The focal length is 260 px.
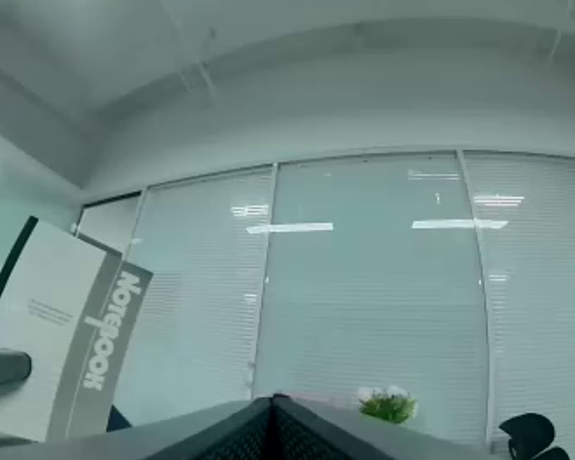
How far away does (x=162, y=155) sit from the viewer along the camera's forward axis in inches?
81.43

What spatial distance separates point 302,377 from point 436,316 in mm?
672

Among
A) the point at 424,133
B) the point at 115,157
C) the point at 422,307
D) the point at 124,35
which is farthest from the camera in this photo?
the point at 115,157

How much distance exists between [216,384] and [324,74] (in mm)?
2326

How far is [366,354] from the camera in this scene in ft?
3.494

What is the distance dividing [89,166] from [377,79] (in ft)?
9.377

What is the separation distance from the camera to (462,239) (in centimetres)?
118.7

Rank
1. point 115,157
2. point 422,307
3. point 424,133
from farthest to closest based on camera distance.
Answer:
point 115,157
point 424,133
point 422,307

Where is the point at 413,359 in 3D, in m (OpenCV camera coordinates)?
(0.558, 0.554, 1.004)

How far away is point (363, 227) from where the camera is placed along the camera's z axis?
1.352 metres

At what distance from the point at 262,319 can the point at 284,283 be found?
218mm

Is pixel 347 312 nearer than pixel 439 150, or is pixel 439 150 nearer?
pixel 347 312

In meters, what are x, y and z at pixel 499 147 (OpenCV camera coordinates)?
(1.278, -0.528, 1.346)

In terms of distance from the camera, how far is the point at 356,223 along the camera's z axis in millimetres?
1371

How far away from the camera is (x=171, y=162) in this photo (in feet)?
6.533

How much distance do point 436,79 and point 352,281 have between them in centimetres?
167.9

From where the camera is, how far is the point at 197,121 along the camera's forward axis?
2.152 metres

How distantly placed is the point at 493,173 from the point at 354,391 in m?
1.397

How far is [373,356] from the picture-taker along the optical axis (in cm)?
105.5

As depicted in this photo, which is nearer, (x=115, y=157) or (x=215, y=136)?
(x=215, y=136)

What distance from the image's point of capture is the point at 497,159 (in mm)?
1332

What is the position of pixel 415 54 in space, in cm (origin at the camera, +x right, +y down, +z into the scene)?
(107.0, -148.5, 191.7)
